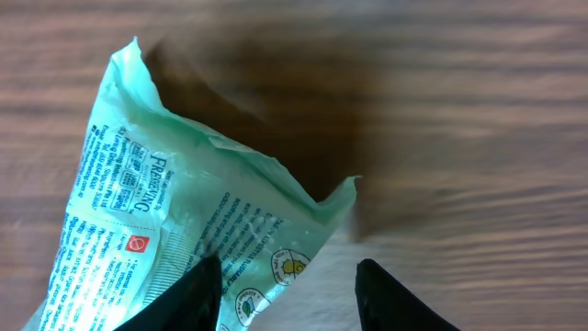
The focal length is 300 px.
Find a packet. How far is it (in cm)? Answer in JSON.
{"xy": [182, 197], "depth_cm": 8.5}
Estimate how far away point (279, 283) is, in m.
0.089
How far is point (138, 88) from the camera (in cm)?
8.3
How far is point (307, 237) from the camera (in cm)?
8.7
